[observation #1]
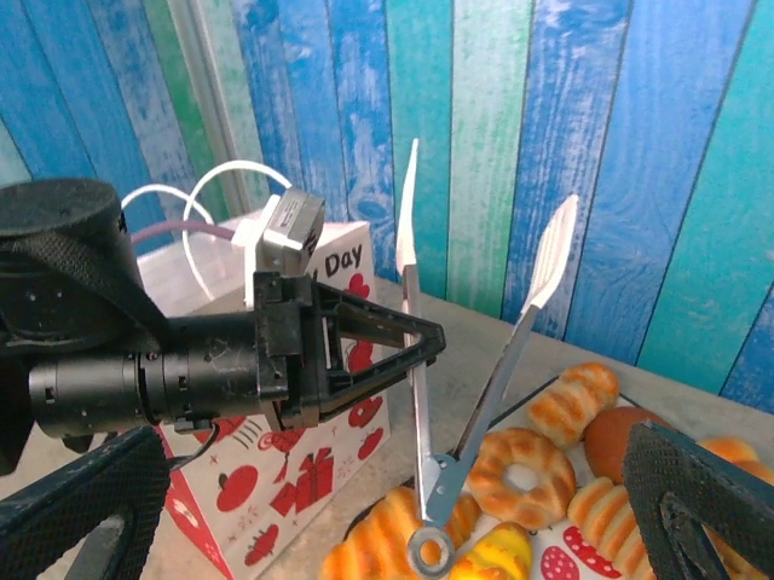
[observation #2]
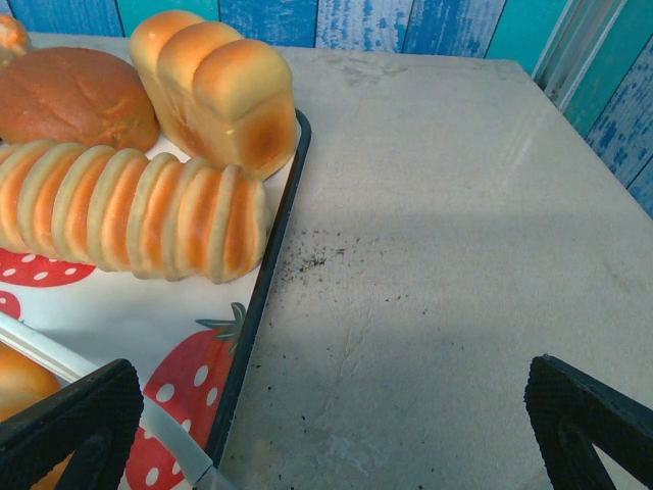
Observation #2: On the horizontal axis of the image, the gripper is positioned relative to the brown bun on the right.
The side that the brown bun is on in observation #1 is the right.
